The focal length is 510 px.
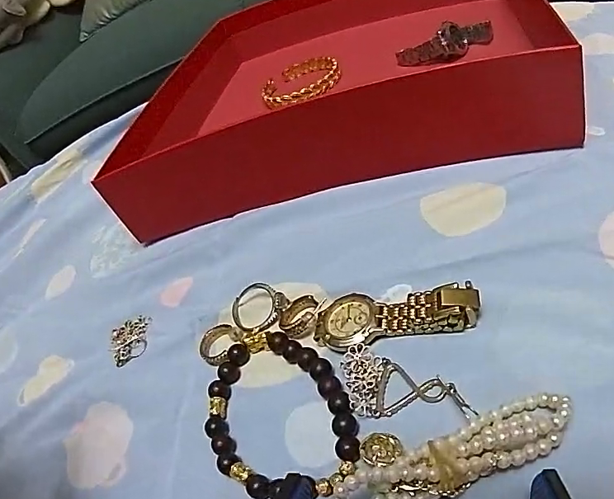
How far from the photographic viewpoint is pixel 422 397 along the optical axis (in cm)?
14.5

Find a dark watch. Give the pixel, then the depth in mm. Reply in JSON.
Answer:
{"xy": [445, 42], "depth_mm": 288}

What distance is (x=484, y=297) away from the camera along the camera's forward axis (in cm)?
16.1

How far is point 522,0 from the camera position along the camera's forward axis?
10.88 inches

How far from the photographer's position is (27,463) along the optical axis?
8.01 inches

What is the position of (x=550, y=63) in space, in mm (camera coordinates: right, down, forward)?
(89, -77, 174)

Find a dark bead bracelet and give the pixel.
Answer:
(278,416)

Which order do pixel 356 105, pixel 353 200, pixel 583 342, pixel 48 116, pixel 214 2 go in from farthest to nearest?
1. pixel 48 116
2. pixel 214 2
3. pixel 353 200
4. pixel 356 105
5. pixel 583 342

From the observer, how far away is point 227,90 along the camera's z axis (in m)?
0.395

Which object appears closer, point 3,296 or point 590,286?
point 590,286

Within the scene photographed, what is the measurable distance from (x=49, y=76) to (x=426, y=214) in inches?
50.66

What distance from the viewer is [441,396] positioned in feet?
0.466

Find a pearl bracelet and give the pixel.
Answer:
(460, 461)

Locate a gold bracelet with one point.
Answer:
(303, 82)

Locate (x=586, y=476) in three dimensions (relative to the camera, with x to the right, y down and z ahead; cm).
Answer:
(7.1, 5.7, 10.6)

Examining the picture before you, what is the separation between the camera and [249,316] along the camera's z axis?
0.203 metres

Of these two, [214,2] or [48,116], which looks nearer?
[214,2]

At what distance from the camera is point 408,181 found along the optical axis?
219mm

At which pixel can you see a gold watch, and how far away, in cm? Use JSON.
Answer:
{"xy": [394, 314], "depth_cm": 17.0}

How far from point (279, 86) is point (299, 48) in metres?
0.066

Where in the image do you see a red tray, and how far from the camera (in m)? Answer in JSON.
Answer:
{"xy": [352, 143], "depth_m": 0.218}

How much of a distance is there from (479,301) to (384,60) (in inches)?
8.90

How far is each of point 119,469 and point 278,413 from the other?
0.073 metres
